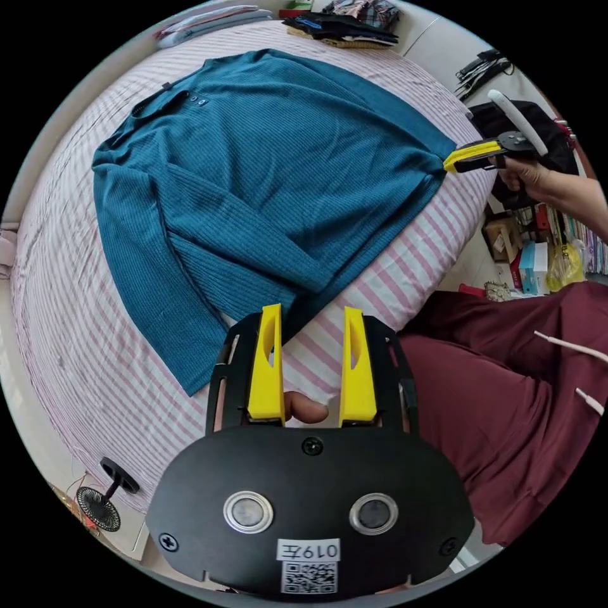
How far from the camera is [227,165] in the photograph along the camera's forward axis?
24.1 centimetres

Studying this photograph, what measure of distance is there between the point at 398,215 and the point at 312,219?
0.172 meters

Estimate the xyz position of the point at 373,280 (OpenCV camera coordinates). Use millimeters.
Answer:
(121, -51, 305)

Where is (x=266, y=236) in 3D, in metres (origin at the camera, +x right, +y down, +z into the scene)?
(-0.063, -0.118, 0.271)

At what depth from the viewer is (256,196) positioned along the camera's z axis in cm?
26.1

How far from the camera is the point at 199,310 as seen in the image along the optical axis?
276 millimetres

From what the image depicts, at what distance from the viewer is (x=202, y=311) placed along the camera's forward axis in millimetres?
277

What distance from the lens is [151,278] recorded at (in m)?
0.251

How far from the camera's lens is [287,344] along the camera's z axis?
30.3 centimetres

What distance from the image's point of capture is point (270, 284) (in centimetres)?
28.0

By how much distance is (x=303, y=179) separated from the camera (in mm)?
266

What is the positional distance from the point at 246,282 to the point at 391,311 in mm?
266

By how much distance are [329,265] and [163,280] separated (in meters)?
0.295

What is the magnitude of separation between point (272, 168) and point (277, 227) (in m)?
0.118

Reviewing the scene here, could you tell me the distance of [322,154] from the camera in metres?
0.262

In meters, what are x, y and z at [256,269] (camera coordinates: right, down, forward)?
(-0.079, -0.064, 0.276)

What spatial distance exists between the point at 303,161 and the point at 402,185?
0.201 m

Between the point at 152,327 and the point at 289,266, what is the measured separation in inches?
11.27
